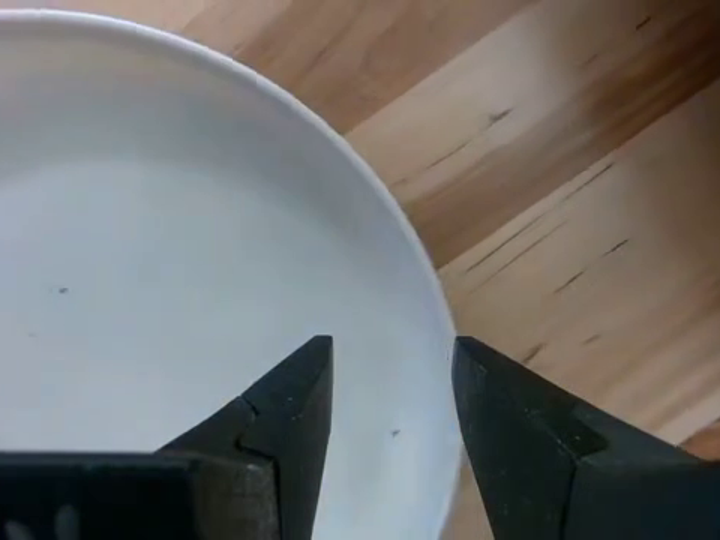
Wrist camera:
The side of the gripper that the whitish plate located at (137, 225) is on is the left.
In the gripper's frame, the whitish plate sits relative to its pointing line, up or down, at 22mm up.
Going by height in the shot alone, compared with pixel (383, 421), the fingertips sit higher.
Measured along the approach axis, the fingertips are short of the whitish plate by 33mm.
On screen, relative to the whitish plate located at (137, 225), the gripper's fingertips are lower.
